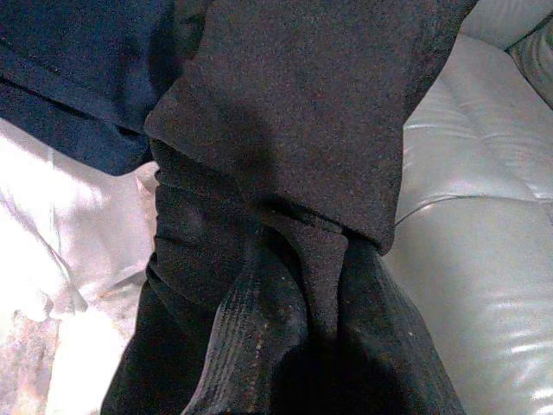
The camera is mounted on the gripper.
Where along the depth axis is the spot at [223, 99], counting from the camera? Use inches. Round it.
Close to 4 in.

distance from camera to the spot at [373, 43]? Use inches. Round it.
About 3 in from the camera.

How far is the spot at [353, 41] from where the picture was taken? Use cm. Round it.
It's 8 cm away.

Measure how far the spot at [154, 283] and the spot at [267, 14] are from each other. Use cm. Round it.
Approximately 10 cm.

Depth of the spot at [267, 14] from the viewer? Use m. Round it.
That's 0.09 m.

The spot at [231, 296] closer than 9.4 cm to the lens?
yes

